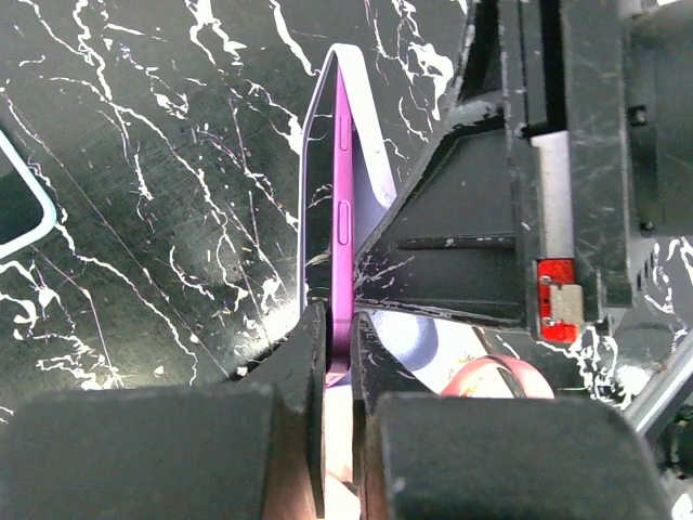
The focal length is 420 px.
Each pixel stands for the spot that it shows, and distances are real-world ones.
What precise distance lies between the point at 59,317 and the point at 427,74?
0.292 m

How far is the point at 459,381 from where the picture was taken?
0.255 metres

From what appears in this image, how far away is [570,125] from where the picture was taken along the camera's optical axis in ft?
0.293

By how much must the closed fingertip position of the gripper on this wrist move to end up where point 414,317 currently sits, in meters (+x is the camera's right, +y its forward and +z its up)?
(0.050, 0.157, -0.020)

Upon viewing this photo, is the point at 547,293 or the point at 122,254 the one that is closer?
the point at 547,293

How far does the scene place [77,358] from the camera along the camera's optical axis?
23.8 cm

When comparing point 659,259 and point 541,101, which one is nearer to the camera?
point 541,101

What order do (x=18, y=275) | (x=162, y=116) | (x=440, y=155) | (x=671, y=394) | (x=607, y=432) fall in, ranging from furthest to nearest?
(x=671, y=394) → (x=162, y=116) → (x=18, y=275) → (x=440, y=155) → (x=607, y=432)

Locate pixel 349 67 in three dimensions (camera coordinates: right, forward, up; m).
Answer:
(0.000, 0.178, 0.083)

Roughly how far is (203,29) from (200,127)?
61 mm

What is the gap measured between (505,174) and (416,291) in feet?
0.158

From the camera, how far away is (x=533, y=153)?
98mm

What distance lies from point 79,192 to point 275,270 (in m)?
0.121

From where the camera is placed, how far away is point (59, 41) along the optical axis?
23.5 cm

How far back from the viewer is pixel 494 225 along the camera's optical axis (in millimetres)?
124

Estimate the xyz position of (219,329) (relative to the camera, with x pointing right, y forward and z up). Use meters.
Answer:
(-0.081, 0.264, -0.041)

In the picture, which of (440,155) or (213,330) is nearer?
(440,155)

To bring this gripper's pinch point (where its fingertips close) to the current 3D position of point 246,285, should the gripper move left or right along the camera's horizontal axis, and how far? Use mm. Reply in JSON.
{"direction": "left", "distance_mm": 63}

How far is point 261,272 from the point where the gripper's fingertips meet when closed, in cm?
13.6

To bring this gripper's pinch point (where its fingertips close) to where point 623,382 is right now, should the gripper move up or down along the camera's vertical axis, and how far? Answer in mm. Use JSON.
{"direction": "down", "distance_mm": 90}

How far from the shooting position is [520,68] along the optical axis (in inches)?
3.92

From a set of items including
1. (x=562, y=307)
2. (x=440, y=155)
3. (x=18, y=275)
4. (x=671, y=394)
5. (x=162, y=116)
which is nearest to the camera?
(x=562, y=307)

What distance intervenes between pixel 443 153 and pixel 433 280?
0.041 m

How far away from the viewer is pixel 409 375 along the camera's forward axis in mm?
87

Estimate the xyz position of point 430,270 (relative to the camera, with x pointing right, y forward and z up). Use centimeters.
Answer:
(2.7, 14.1, -0.2)

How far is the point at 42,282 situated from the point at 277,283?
0.132 metres

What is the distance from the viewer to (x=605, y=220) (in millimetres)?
88
